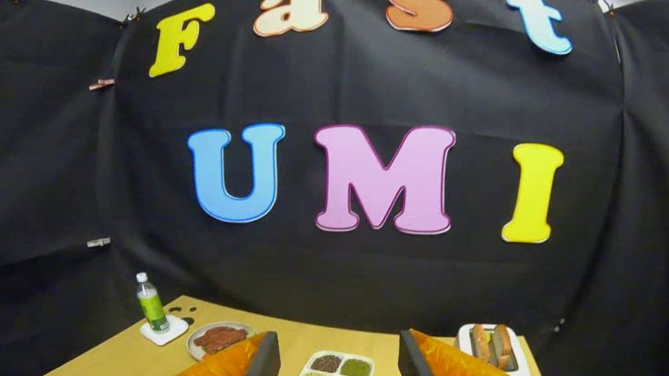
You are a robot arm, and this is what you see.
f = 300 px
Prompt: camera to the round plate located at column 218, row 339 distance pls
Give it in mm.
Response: 669 mm.

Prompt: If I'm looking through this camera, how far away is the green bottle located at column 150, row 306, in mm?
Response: 669 mm.

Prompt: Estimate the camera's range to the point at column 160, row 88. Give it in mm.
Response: 883 mm.

